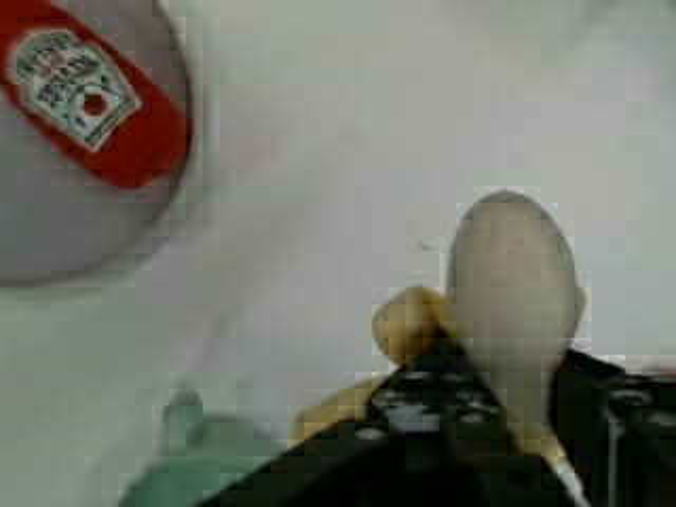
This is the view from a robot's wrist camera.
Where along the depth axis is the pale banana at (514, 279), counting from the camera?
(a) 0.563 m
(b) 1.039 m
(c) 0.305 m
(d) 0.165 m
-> d
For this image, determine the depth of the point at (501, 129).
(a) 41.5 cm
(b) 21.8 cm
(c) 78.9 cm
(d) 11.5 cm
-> a
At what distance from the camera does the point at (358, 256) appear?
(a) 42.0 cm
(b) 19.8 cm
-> a
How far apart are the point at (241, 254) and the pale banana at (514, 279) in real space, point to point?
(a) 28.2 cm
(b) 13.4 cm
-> a
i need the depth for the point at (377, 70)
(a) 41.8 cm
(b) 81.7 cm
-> a
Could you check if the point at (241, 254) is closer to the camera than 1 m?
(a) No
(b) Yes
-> b
